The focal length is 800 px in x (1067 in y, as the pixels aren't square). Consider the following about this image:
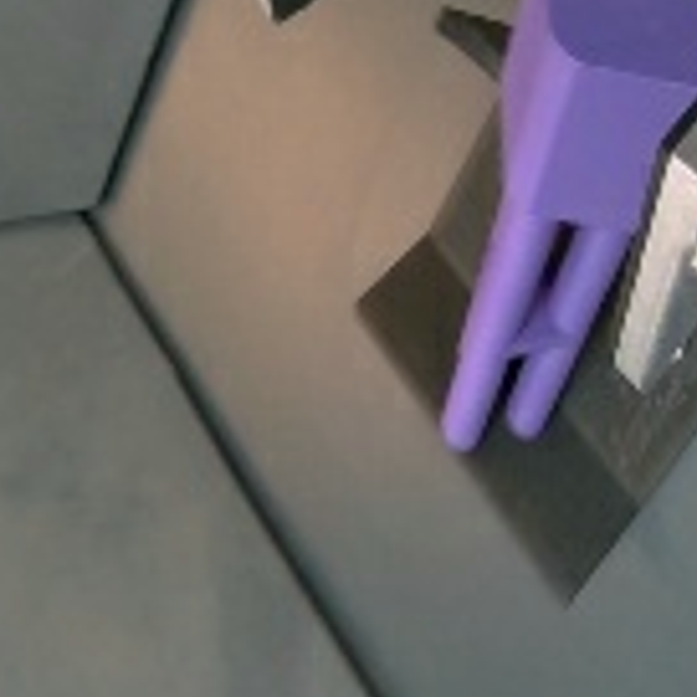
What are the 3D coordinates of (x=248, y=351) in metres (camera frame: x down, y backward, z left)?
(0.000, -0.415, 0.050)

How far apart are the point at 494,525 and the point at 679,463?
83mm

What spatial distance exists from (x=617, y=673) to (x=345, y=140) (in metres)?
0.206

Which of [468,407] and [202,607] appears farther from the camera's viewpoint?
[202,607]

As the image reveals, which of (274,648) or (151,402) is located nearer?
(274,648)

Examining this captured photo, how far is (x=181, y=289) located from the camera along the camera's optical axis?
44.0 cm

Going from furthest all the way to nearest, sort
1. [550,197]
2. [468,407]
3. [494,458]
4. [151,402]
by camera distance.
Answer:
[151,402], [494,458], [468,407], [550,197]

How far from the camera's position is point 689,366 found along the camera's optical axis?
27.6 cm

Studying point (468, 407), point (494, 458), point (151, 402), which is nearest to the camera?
point (468, 407)

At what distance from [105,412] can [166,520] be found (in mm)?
58

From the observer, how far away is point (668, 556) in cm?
29.7

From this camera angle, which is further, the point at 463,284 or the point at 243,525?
the point at 243,525

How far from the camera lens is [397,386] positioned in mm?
363

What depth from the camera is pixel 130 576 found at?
1.340 feet

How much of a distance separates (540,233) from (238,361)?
0.769 ft

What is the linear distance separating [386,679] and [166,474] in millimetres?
136

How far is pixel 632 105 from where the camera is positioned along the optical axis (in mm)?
175

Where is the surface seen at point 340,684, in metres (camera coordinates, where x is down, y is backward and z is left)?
(0.118, -0.384, 0.003)

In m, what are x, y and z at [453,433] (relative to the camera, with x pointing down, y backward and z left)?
(0.023, -0.292, -0.039)

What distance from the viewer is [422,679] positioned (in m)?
0.375

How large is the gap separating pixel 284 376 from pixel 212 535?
70 millimetres

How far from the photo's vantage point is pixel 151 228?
0.448m

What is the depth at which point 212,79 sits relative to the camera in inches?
16.06
